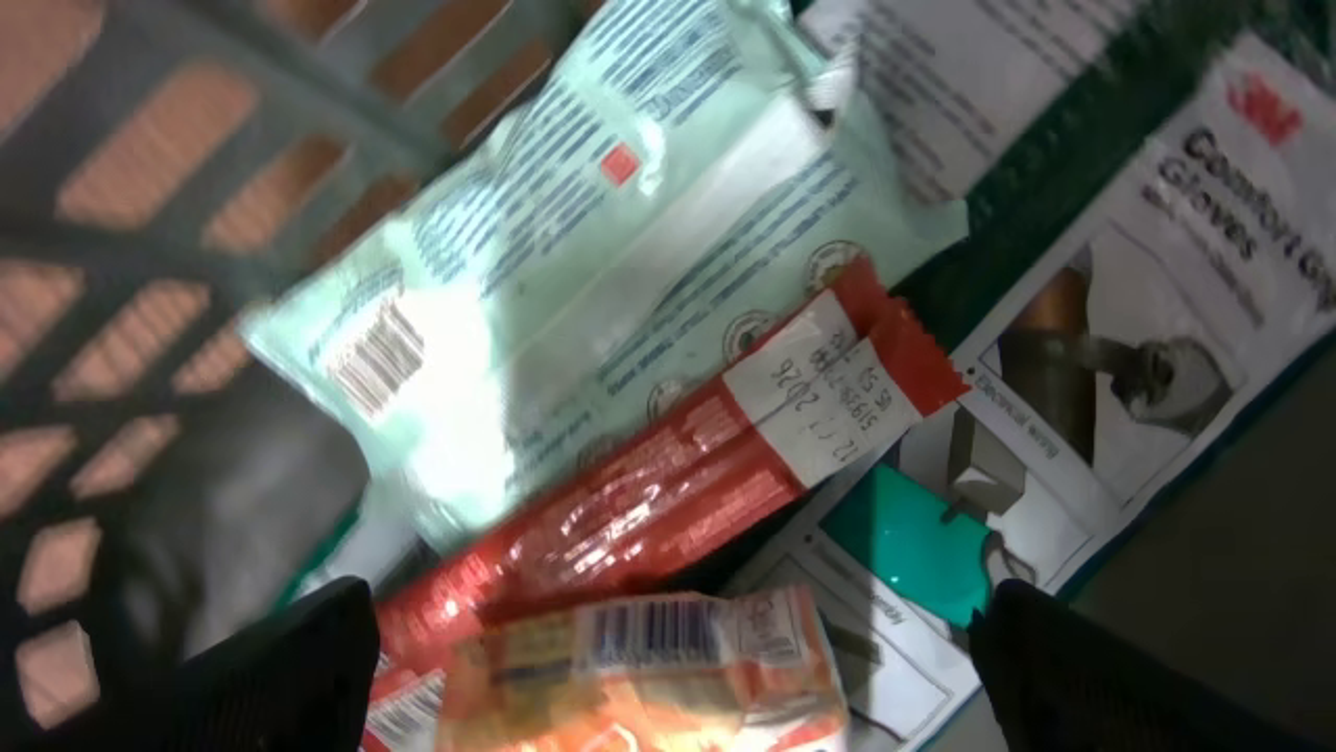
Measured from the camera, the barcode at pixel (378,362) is 13.1 cm away.
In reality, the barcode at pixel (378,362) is 1.2 cm wide.
